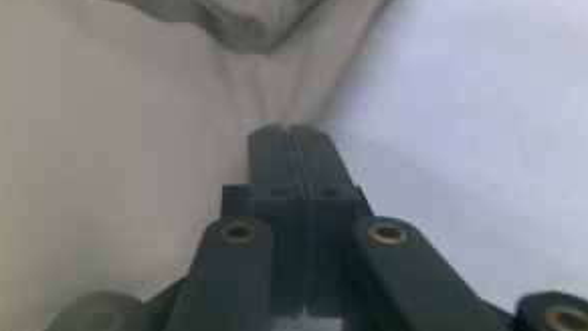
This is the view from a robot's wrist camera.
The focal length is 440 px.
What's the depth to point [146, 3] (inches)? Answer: 5.4 inches.
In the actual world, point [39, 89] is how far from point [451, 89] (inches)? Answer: 4.7 inches.
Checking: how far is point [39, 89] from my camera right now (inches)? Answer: 4.5 inches.
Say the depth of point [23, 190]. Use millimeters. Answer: 97 millimeters.
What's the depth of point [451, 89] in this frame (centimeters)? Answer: 13.5 centimeters.
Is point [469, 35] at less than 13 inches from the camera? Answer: Yep.
